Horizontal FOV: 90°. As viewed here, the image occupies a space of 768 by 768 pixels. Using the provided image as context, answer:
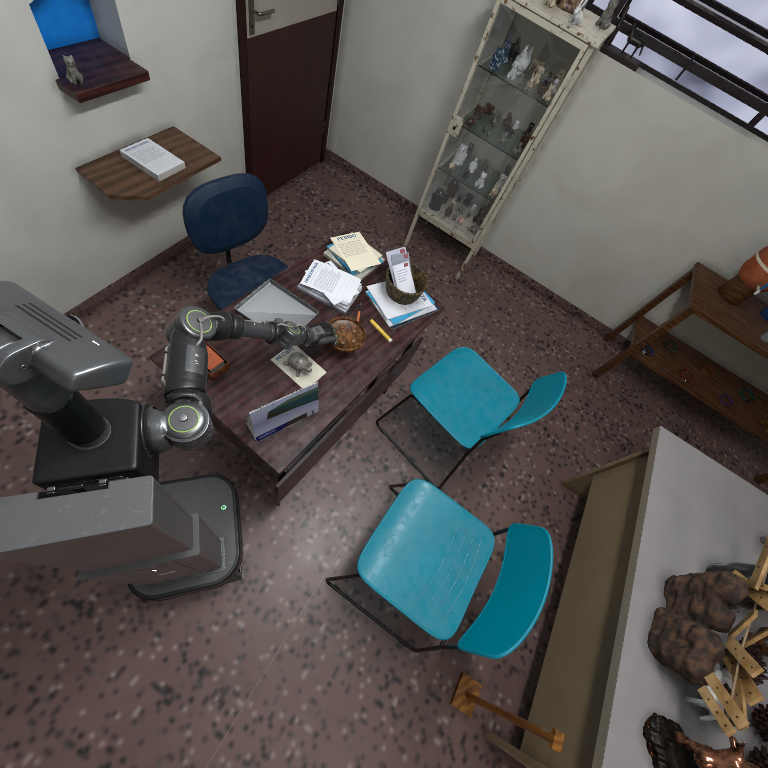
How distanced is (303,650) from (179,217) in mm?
2342

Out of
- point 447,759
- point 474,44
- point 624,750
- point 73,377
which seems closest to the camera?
point 73,377

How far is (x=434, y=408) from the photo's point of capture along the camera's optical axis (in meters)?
1.811

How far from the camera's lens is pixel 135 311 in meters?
2.152

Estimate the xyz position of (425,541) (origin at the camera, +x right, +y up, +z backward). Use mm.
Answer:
(164, -623, -1524)

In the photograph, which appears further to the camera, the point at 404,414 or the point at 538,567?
the point at 404,414

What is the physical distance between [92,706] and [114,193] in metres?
1.962

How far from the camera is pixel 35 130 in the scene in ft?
4.639

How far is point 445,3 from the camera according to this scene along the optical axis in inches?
84.41

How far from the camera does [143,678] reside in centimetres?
145.9

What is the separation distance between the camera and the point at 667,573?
4.531 feet

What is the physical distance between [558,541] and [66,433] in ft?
7.433

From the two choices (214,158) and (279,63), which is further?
(279,63)

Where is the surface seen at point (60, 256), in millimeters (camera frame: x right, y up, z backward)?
(-1485, 585, -1768)

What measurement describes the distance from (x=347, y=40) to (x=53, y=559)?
317.2 cm

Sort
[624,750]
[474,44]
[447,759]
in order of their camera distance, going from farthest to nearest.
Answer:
[474,44] → [447,759] → [624,750]

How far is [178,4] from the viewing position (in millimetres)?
1581

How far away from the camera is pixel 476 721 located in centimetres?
165.9

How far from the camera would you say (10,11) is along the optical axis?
1.186 meters

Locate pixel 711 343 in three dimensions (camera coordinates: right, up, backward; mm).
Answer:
(2283, 282, -2686)

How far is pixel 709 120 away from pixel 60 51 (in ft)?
9.513

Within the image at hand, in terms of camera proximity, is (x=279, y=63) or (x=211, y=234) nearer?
(x=211, y=234)

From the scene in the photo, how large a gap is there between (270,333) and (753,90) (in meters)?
2.604
